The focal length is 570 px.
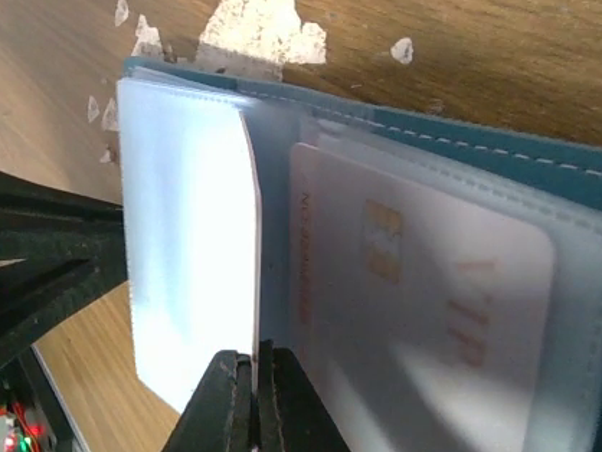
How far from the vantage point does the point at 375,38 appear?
98 millimetres

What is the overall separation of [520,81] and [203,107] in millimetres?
69

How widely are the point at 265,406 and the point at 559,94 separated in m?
0.06

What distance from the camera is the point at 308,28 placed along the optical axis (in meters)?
0.11

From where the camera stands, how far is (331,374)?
0.364 feet

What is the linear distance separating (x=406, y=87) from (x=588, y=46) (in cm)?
2.9

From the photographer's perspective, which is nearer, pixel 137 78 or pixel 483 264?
pixel 483 264

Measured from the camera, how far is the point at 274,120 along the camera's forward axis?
0.11m

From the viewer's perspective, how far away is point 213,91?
123 mm

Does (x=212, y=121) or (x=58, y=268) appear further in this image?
(x=58, y=268)

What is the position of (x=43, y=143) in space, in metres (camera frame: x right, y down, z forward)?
(-0.122, -0.039, 0.257)

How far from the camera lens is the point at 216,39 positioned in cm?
13.3

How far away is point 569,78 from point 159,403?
0.18 metres

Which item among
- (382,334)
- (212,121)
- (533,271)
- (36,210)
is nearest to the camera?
(533,271)

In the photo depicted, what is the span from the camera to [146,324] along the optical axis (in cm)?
16.8

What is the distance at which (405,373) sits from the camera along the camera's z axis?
9.6cm

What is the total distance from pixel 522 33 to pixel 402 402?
60 mm

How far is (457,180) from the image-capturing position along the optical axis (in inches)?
3.23

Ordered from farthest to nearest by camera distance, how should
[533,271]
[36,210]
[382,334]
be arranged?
[36,210]
[382,334]
[533,271]

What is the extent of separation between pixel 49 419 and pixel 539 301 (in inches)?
12.85

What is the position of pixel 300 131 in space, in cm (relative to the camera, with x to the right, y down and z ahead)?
(0.0, -1.8, 10.5)

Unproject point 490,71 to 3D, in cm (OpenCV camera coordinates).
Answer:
(2.8, -2.3, 8.4)

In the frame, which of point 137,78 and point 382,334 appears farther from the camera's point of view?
point 137,78
